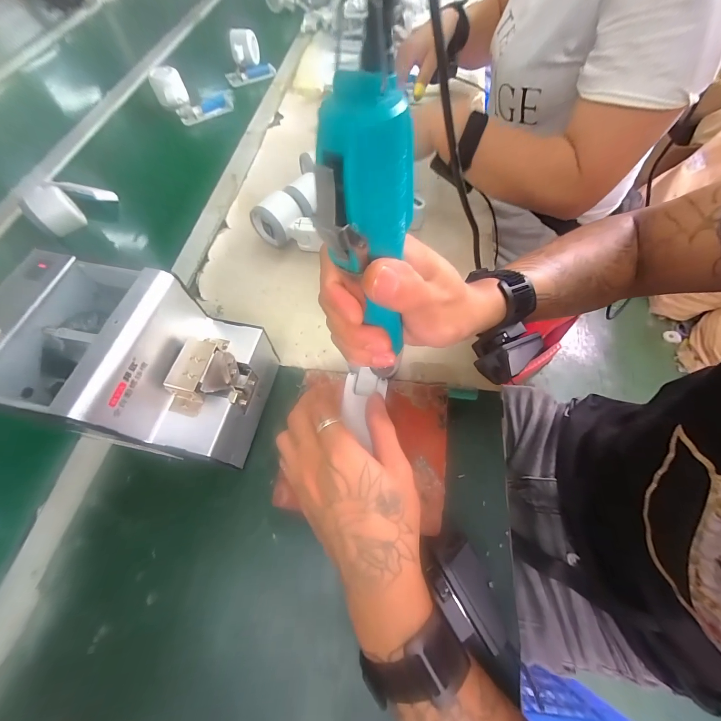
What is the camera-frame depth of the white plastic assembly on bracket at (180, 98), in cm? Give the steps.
Edge pixels: (148, 75), (233, 110)
Physical size across the view ≈ 18.1 cm
Apparent size = √((233 − 148)² + (110 − 75)²) = 92 px
Focal length ≈ 310 px
Depth = focal length × physical size ÷ apparent size = 310 × 18.1 ÷ 92 = 61.0 cm
